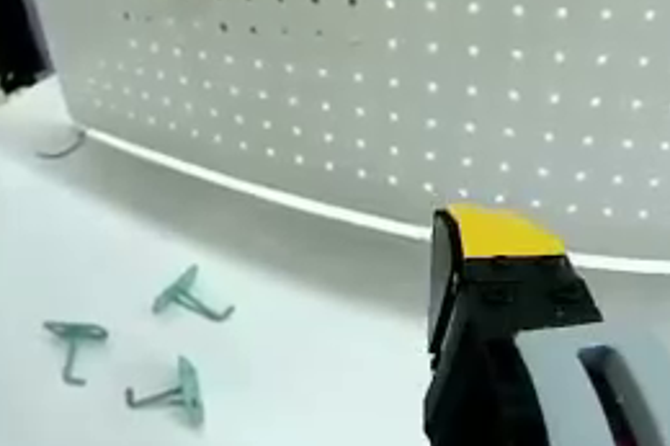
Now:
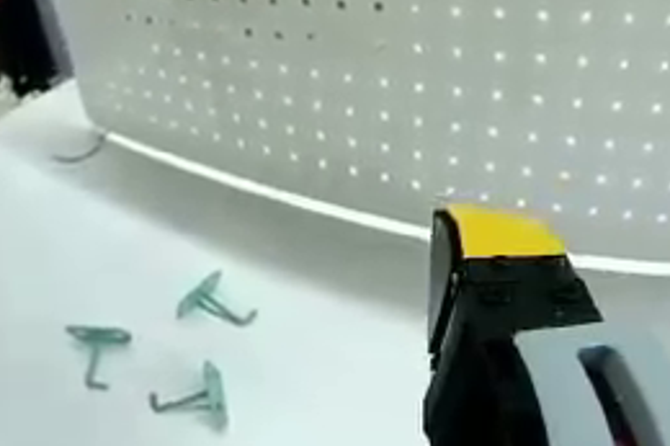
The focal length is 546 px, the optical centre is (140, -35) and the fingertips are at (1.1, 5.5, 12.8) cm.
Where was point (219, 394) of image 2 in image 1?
[194, 390]
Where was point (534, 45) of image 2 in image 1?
[511, 40]
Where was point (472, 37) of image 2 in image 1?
[448, 32]
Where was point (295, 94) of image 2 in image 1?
[270, 89]
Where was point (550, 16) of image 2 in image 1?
[526, 11]
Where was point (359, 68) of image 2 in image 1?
[334, 63]
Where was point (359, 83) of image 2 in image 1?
[334, 78]
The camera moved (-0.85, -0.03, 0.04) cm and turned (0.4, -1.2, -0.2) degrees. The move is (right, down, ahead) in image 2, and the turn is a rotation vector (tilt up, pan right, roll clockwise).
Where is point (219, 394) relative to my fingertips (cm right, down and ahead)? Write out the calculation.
Same point in image 1: (194, 390)
Lens distortion: too large to triangulate
Depth ~ 23.1 cm
Right of the camera ~ 4.4 cm
Down from the camera ~ 23.8 cm
From the fingertips = (right, down, depth) - fingertips = (4.4, 23.8, 23.1) - (1.1, 5.5, 12.8) = (3.3, 18.3, 10.3) cm
Would the fingertips close on that exact spot? no
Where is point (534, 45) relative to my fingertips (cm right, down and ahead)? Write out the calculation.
Same point in image 1: (511, 40)
Lens distortion: too large to triangulate
Depth ~ 23.7 cm
Right of the camera ~ 21.3 cm
Down from the camera ~ 4.3 cm
From the fingertips = (right, down, depth) - fingertips = (21.3, 4.3, 23.7) - (1.1, 5.5, 12.8) = (20.2, -1.2, 10.9) cm
Would the fingertips close on that exact spot? no
